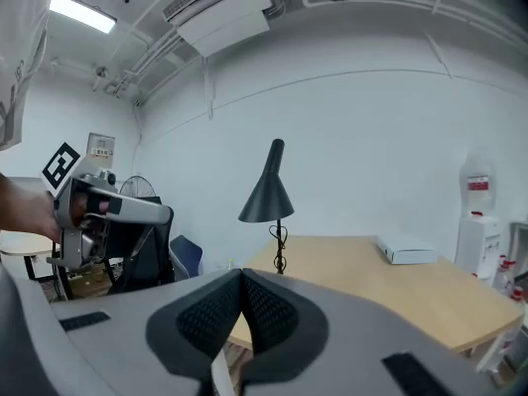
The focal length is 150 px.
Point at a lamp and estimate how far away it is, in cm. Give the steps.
Location: (269, 202)
Endpoints: (248, 201), (293, 208)
Span in pixels = √((293 - 248)² + (208 - 201)²) = 46 px
Actual span ≈ 11.2 cm
Depth = focal length × actual span / span in pixels = 150 × 11.2 / 46 = 36.5 cm
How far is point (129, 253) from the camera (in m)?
0.168
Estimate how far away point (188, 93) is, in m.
1.817
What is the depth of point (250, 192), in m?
1.385
